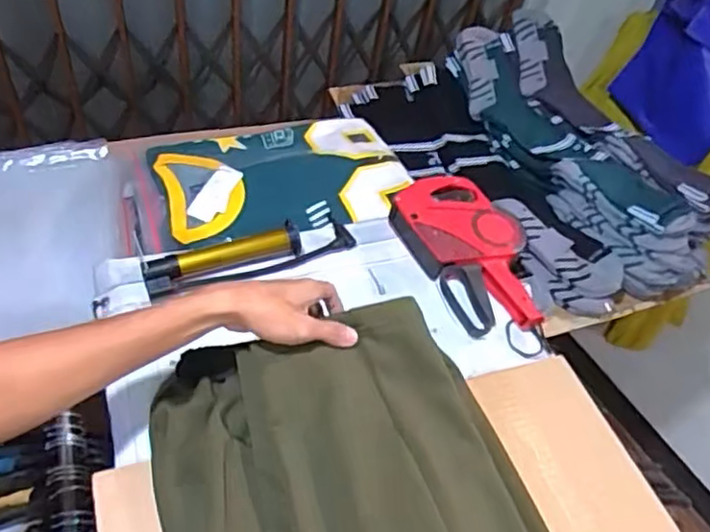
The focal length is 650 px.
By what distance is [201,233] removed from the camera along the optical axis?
2.857 ft

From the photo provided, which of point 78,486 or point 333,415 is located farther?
point 78,486

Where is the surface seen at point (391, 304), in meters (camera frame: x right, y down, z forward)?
(0.035, 0.038, 0.658)

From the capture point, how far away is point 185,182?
0.918 meters

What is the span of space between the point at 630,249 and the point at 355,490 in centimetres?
58.8

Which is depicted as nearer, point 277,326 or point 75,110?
point 277,326

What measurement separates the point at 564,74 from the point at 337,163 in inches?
20.00

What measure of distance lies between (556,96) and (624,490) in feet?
2.488

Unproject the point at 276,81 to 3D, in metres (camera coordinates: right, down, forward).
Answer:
(-0.250, -0.585, 2.032)

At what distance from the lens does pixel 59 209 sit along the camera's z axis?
0.917m

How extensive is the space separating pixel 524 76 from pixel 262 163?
0.532m

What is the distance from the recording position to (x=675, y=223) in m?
0.932

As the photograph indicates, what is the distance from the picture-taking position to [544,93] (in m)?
1.191

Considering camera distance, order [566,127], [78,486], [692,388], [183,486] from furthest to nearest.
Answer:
[692,388]
[566,127]
[78,486]
[183,486]

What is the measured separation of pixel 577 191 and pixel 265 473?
647 millimetres

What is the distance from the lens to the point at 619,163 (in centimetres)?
104.0

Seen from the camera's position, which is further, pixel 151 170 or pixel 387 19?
pixel 387 19

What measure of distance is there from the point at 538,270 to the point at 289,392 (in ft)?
1.638

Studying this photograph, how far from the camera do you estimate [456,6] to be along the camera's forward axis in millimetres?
2072

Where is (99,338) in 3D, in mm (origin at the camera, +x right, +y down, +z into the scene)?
(-205, 58, 514)

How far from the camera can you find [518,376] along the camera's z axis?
2.403 ft

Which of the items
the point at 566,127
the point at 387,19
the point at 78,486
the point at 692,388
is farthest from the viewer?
the point at 387,19

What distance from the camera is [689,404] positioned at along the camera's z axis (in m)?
1.726
